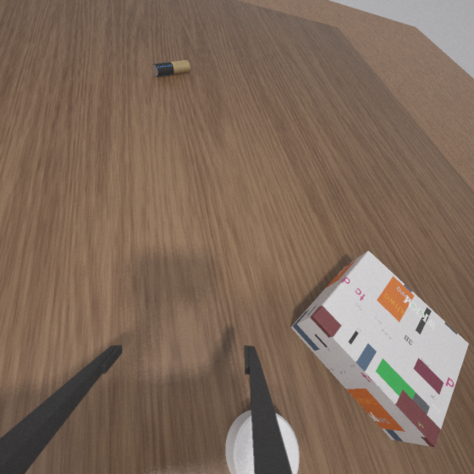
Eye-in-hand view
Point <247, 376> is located 70 mm from the end effector's fingertips.
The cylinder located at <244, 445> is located 64 mm from the end effector's fingertips.
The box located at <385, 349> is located 140 mm from the end effector's fingertips.
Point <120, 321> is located 67 mm from the end effector's fingertips.
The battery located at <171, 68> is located 346 mm from the end effector's fingertips.
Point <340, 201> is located 248 mm from the end effector's fingertips.
